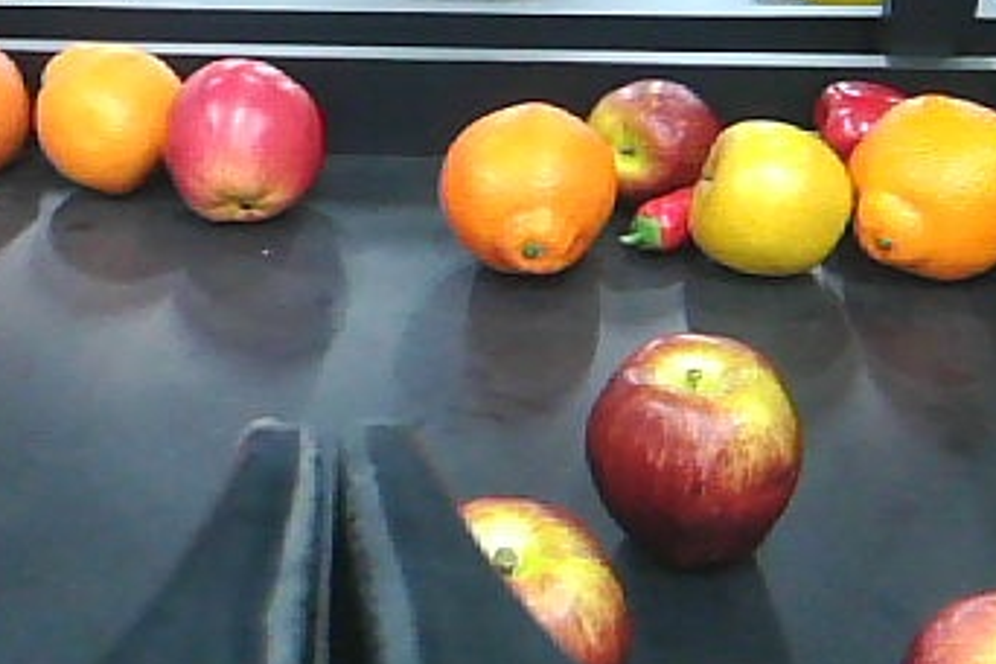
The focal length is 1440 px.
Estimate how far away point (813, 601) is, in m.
0.529
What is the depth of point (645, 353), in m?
0.541
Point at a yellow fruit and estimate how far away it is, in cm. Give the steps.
Position in the image: (776, 199)
Endpoints: (749, 272), (797, 128)
Apparent size = sqrt((797 - 749)^2 + (272 - 128)^2) = 152 px
Actual size: about 7.9 cm
Depth = focal length * actual size / apparent size = 1440 * 7.9 / 152 = 74.8 cm
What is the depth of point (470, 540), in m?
0.099
